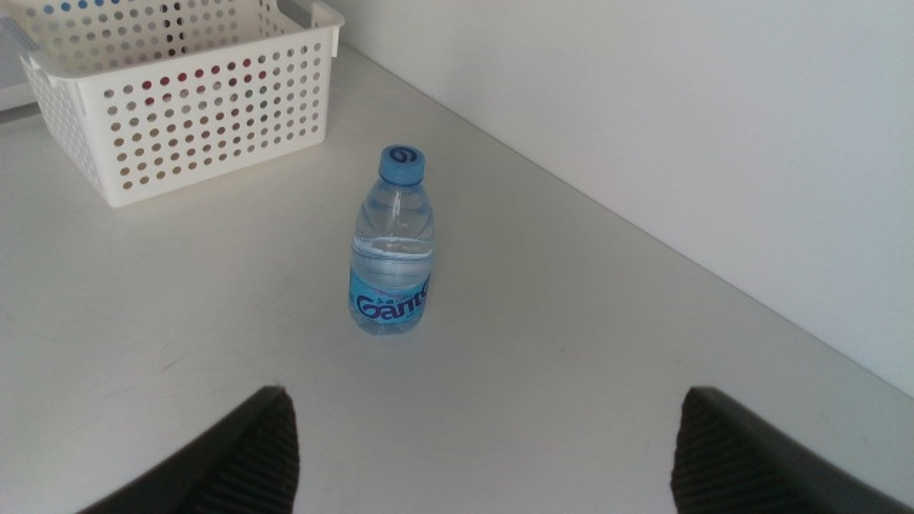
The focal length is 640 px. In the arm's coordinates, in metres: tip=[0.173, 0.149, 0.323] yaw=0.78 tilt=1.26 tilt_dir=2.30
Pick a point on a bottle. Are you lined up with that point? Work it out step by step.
Bottle: pixel (394, 226)
Where the gripper would land if lowered straight down: below the image
Gap right in the image ~ -0.024 m
Gap up in the image ~ 0.300 m
Image right, in the arm's axes = (cos(yaw), sin(yaw)) = (cos(0.78), sin(0.78)) = (0.711, 0.703)
Image up, in the arm's axes = (-sin(yaw), cos(yaw)) = (-0.703, 0.711)
Move = gap right * image right + gap up * image up = -0.024 * (0.711, 0.703) + 0.300 * (-0.703, 0.711) = (-0.228, 0.196) m
New position = tip + move = (0.173, 0.149) + (-0.228, 0.196) = (-0.055, 0.345) m
Distance to move = sqrt((-0.228)**2 + 0.196**2) = 0.301 m
Lined up (within 0.02 m)? 0.301 >= 0.02, so no
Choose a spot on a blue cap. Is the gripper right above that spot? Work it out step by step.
Blue cap: pixel (402, 170)
Where the gripper would land if lowered straight down: below the image
Gap right in the image ~ -0.024 m
Gap up in the image ~ 0.308 m
Image right, in the arm's axes = (cos(yaw), sin(yaw)) = (cos(0.78), sin(0.78)) = (0.711, 0.703)
Image up, in the arm's axes = (-sin(yaw), cos(yaw)) = (-0.703, 0.711)
Move = gap right * image right + gap up * image up = -0.024 * (0.711, 0.703) + 0.308 * (-0.703, 0.711) = (-0.234, 0.202) m
New position = tip + move = (0.173, 0.149) + (-0.234, 0.202) = (-0.061, 0.351) m
Distance to move = sqrt((-0.234)**2 + 0.202**2) = 0.309 m
Lined up (within 0.02 m)? 0.309 >= 0.02, so no
